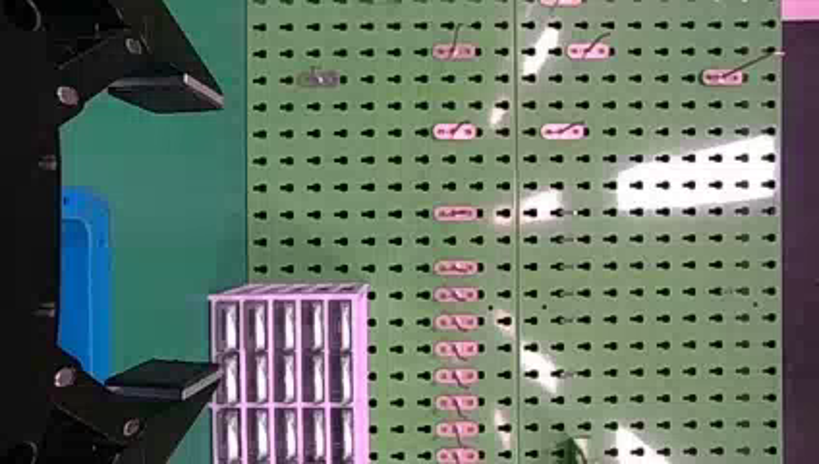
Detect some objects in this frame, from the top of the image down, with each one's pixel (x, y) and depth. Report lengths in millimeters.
1. pink pegboard hook: [578, 51]; 766 mm
2. pink pegboard hook: [445, 53]; 768 mm
3. pink pegboard hook: [711, 78]; 766 mm
4. pink pegboard hook: [458, 130]; 765 mm
5. pink pegboard hook: [568, 130]; 766 mm
6. pink pegboard hook: [454, 213]; 770 mm
7. green pegboard: [564, 238]; 770 mm
8. pink pegboard hook: [454, 267]; 770 mm
9. pink pegboard hook: [451, 294]; 767 mm
10. pink pegboard hook: [458, 323]; 768 mm
11. blue plastic tray: [84, 331]; 256 mm
12. pink pegboard hook: [458, 350]; 766 mm
13. pink drawer organizer: [292, 358]; 613 mm
14. pink pegboard hook: [458, 376]; 766 mm
15. pink pegboard hook: [454, 403]; 770 mm
16. pink pegboard hook: [462, 430]; 767 mm

